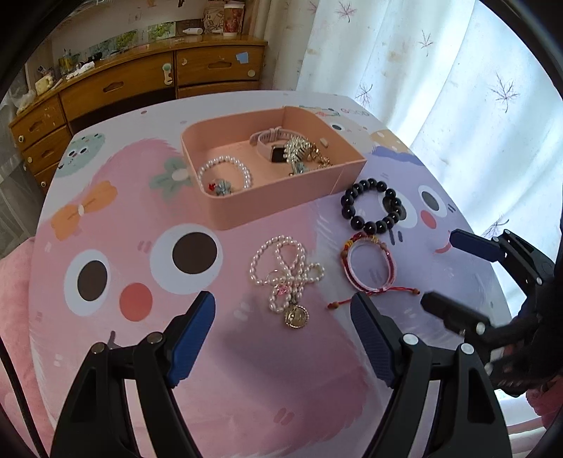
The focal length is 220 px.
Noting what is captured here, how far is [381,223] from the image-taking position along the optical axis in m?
0.221

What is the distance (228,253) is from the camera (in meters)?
0.187

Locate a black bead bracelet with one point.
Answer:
(373, 208)

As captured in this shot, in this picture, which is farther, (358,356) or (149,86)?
(149,86)

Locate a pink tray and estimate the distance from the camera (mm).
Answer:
(282, 204), 211 mm

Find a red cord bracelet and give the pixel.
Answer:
(368,270)

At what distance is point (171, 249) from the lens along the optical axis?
0.585 ft

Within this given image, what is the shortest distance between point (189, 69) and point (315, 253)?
0.811 meters

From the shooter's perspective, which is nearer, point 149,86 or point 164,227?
point 164,227

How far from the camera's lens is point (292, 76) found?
20.43 inches

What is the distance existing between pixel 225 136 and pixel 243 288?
0.191m

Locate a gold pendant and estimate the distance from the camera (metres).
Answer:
(285, 278), 0.181 metres

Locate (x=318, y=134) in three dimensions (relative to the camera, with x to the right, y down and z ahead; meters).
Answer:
(0.051, -0.139, 0.263)

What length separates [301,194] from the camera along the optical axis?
21.2 centimetres

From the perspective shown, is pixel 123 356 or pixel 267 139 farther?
pixel 267 139

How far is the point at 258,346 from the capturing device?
15.1cm

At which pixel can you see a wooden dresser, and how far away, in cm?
(141, 85), 51.5 cm

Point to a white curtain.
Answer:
(440, 70)

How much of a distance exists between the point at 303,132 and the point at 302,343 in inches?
10.40

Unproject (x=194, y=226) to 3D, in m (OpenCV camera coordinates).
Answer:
(-0.082, -0.012, 0.195)

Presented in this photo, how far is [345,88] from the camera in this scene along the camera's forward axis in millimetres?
469

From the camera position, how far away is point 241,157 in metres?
0.252

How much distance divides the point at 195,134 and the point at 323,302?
0.741 ft
